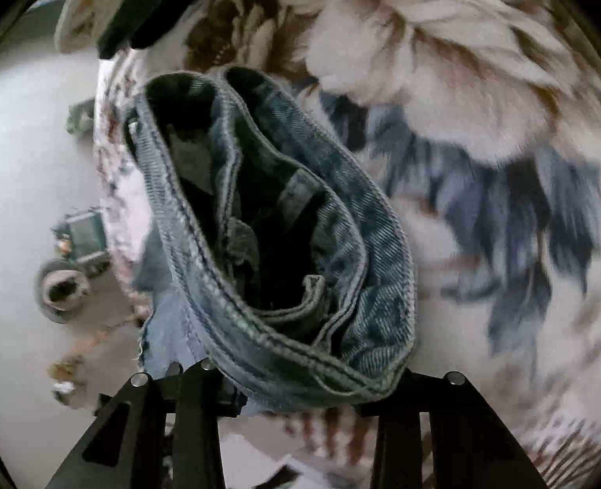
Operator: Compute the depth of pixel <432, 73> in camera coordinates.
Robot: approximately 3.4 inches
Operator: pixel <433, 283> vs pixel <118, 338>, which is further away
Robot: pixel <118, 338>
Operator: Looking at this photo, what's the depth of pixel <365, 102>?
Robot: approximately 4.5 inches
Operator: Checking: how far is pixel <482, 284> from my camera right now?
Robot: approximately 4.0 inches
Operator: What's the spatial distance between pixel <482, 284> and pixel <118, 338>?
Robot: approximately 67.7 inches
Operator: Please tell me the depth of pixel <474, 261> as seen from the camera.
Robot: approximately 4.0 inches
